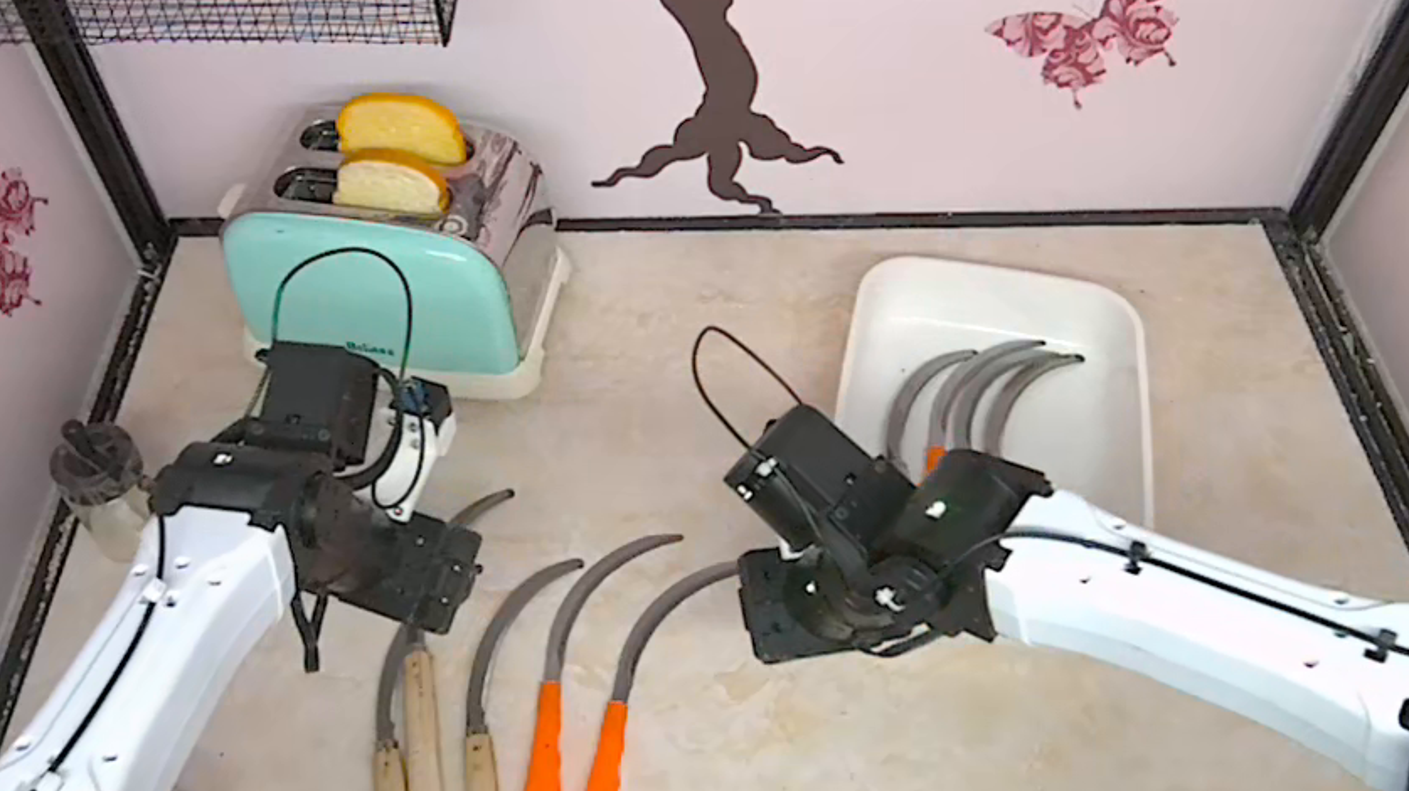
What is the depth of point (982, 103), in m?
1.197
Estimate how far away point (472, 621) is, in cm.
96.5
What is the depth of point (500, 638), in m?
0.951
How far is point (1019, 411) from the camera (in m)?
1.090
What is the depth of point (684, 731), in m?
0.905
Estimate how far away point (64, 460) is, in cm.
93.0
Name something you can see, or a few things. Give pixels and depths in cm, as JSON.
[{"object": "yellow bread slice", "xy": [381, 116], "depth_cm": 101.7}, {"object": "pale bread slice", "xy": [386, 182], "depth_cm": 99.8}]
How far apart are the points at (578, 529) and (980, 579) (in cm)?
51.1
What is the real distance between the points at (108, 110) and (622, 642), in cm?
69.2
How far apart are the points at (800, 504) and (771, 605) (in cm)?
11.4
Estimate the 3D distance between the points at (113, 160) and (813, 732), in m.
0.834
